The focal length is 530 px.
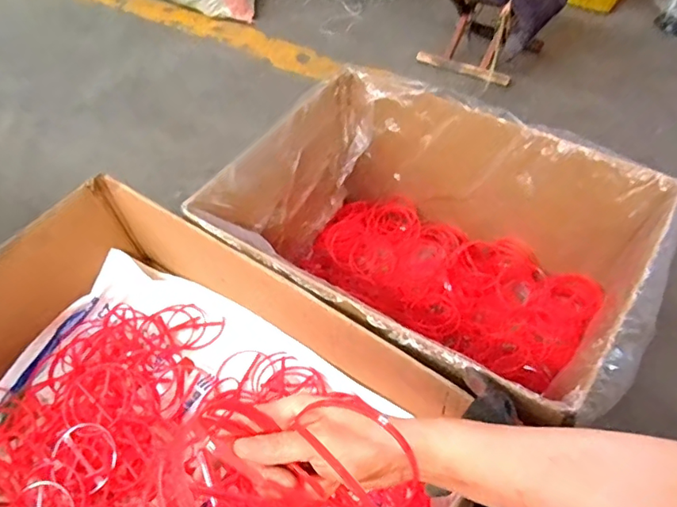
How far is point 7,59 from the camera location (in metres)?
1.618

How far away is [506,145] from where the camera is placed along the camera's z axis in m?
0.866

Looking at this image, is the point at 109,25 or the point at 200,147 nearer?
the point at 200,147

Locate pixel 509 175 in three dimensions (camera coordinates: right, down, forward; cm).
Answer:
(28.7, -12.9, 89.4)

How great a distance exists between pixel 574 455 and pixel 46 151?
1394mm

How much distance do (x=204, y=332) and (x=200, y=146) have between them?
684 millimetres

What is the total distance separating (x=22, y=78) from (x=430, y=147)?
1.247 m

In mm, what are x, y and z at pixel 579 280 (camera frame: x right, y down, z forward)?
(433, 49, 939)

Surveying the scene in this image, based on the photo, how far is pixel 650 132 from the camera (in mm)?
1254

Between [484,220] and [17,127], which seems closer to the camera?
[484,220]

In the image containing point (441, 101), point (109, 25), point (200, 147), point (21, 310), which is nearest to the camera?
point (21, 310)

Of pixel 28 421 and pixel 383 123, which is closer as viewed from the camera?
pixel 28 421

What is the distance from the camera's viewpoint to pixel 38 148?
1364mm

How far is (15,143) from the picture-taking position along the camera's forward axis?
4.534 feet

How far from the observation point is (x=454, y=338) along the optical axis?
0.883 metres

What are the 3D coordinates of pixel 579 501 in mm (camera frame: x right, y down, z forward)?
(152, 157, 321)

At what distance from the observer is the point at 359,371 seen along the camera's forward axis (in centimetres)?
66.6

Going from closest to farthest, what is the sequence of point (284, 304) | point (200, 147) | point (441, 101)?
point (284, 304), point (441, 101), point (200, 147)

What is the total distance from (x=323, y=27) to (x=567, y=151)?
1.088 m

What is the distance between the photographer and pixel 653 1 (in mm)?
1666

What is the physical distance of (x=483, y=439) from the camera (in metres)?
0.342

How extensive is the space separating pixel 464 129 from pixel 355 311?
425mm

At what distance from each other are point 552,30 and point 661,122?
0.449 m
